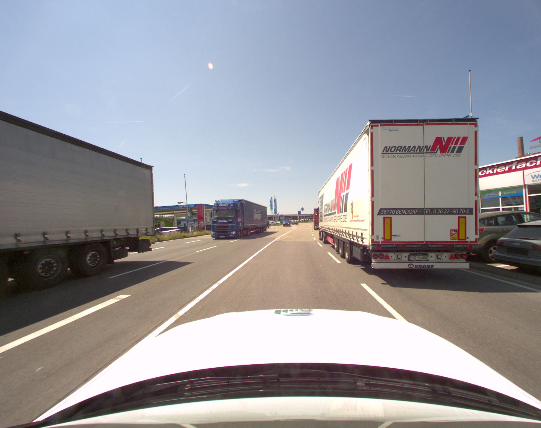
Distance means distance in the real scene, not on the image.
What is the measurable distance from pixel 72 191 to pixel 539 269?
12.3 m

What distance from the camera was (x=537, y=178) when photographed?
13.2 metres

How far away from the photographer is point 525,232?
566cm

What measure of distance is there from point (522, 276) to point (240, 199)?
22592 millimetres

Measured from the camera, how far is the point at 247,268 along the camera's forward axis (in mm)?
7940

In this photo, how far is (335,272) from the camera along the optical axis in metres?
6.96

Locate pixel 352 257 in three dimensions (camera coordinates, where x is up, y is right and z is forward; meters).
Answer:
(-1.43, 2.75, 7.58)

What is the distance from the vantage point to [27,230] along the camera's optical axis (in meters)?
5.97

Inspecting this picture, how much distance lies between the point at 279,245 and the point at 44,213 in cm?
1174

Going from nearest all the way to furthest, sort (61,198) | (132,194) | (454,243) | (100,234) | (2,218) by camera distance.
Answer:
(454,243)
(2,218)
(61,198)
(100,234)
(132,194)

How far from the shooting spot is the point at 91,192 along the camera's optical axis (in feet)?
25.3

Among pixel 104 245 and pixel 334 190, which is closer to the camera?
pixel 104 245

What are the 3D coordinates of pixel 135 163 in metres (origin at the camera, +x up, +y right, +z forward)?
(1.92, -5.13, 9.63)

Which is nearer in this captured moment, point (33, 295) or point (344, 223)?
point (33, 295)

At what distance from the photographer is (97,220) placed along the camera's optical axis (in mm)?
7877

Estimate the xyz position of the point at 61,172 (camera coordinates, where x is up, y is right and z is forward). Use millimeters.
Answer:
(1081, -5470, 6785)

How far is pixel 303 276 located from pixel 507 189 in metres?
17.7

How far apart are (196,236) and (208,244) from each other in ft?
40.9

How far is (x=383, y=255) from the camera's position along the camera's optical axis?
16.9ft

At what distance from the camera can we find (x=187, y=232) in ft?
94.3

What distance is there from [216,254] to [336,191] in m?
6.53

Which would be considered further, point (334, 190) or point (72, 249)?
point (334, 190)

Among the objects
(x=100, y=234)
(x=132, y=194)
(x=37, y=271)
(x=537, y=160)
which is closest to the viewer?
(x=37, y=271)
